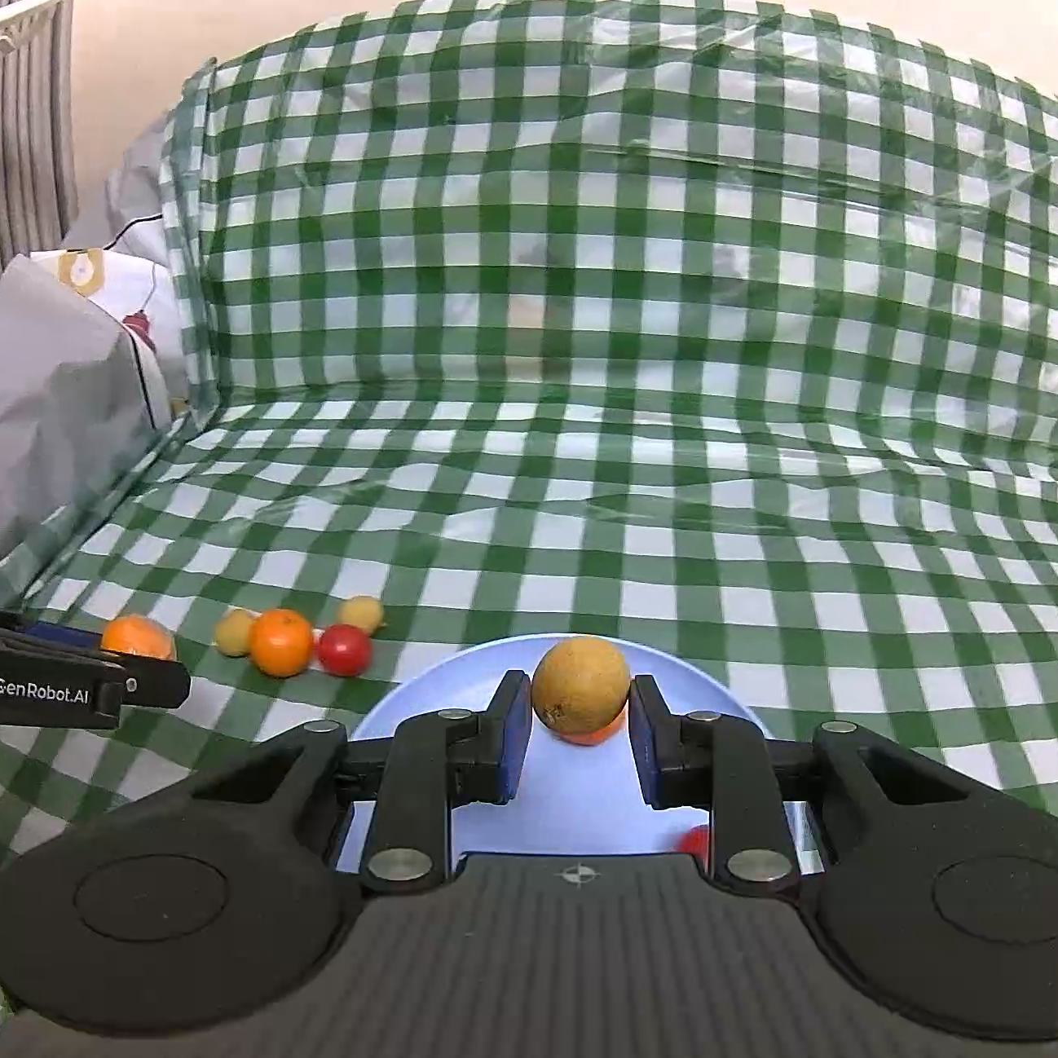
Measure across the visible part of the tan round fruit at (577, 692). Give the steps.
Actual span ~ 2.4 cm
Edges: (563, 736), (596, 638)
Span in pixels = sqrt((596 - 563)**2 + (736 - 638)**2) = 103 px
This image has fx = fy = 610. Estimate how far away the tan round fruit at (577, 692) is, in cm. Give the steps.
Distance from the camera = focal length * actual span / span in pixels = 610 * 2.4 / 103 = 14.2 cm
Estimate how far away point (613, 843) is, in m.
0.238
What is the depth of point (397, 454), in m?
0.480
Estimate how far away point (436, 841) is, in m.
0.062
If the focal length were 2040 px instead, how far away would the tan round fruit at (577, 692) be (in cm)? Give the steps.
Distance from the camera = focal length * actual span / span in pixels = 2040 * 2.4 / 103 = 47.5 cm
